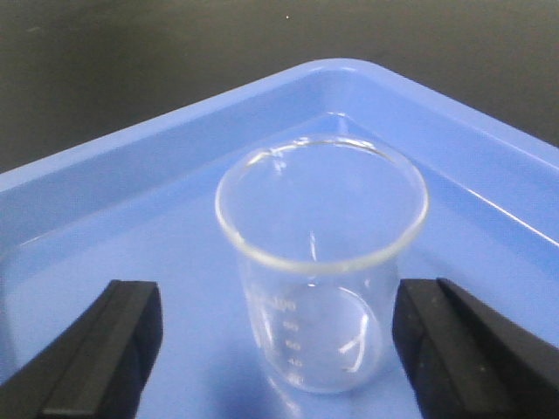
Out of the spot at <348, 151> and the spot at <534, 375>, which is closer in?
The spot at <534, 375>
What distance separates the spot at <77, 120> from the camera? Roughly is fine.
32 cm
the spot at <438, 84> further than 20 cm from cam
Yes
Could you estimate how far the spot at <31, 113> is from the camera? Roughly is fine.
33 cm
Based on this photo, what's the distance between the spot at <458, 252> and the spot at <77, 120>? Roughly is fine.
27 cm
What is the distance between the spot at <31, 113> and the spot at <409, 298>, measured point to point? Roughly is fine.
33 cm
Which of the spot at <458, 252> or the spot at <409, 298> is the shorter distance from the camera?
The spot at <409, 298>
